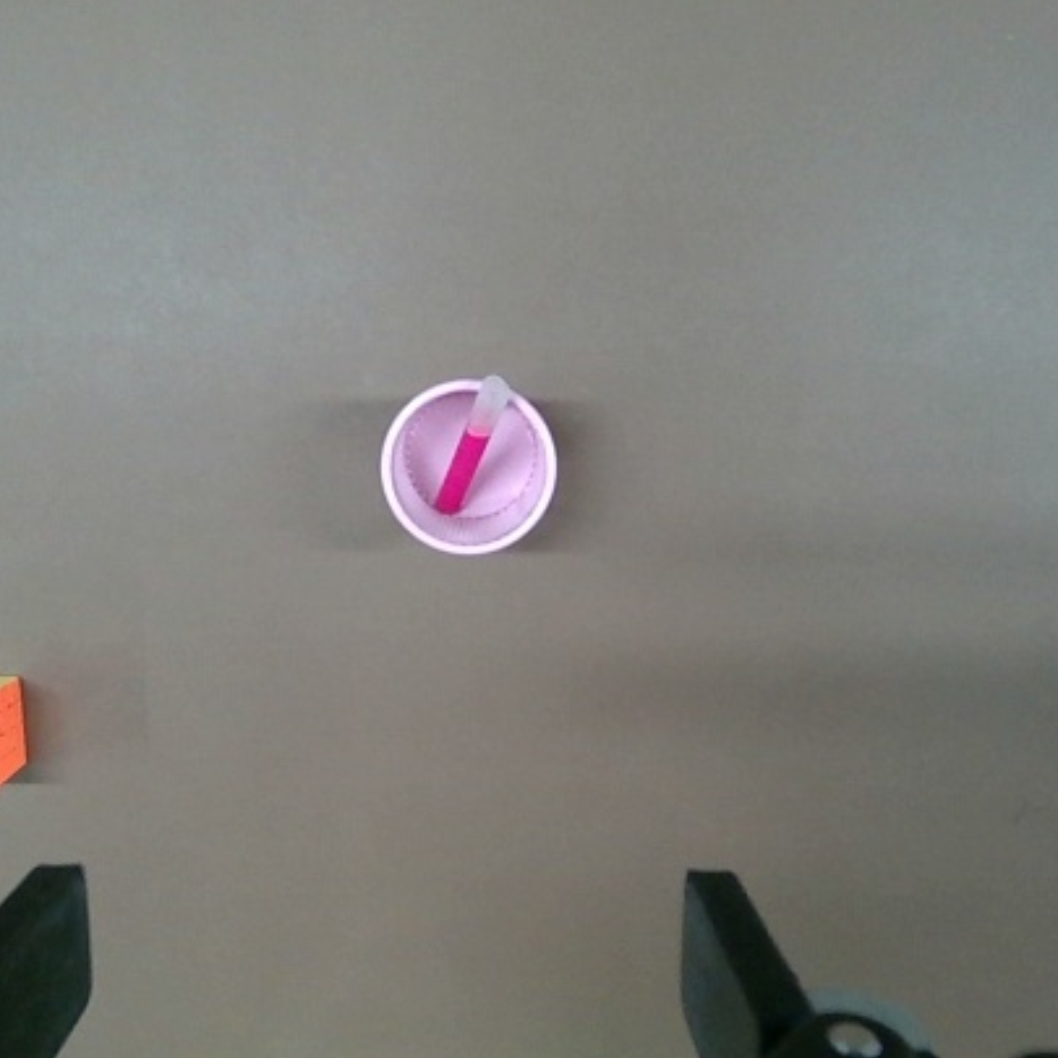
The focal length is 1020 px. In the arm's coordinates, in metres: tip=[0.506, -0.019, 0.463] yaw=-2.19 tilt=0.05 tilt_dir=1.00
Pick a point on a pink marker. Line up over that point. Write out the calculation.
Pink marker: at (492, 395)
Spot straight below the gripper: (475, 583)
Offset right in the picture ≈ 0.013 m
Offset up in the picture ≈ 0.108 m
Picture right, in the arm's axes = (cos(yaw), sin(yaw)) = (cos(-2.19), sin(-2.19)) = (-0.580, -0.814)
Picture up, in the arm's axes = (-sin(yaw), cos(yaw)) = (0.814, -0.580)
Move = offset right * picture right + offset up * picture up = 0.013 * (-0.580, -0.814) + 0.108 * (0.814, -0.580) = (0.080, -0.073) m
Goal = tip + move = (0.506, -0.019) + (0.080, -0.073) = (0.586, -0.092) m
Distance to move = sqrt(0.080^2 + (-0.073)^2) = 0.108 m
Lined up already (within 0.02 m)? 0.108 >= 0.02, so no
